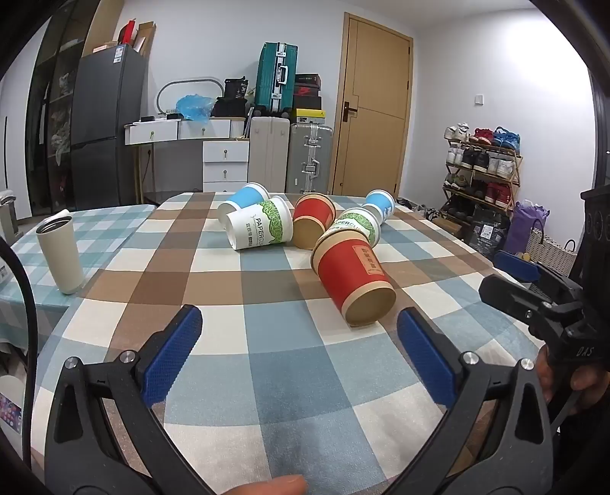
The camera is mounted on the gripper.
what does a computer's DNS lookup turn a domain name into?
An IP address
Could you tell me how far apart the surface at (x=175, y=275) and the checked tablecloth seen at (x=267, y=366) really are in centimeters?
Around 18.8 centimeters, point to point.
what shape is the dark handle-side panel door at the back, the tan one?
Tall upright rectangle
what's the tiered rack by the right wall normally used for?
It's for storing shoes off the floor.
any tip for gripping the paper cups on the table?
Close the jaws gently so the thin paper walls don't get crushed.
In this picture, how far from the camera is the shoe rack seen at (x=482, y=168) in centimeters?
That's 151.2 centimeters.
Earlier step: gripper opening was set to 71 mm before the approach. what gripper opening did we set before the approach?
71 mm
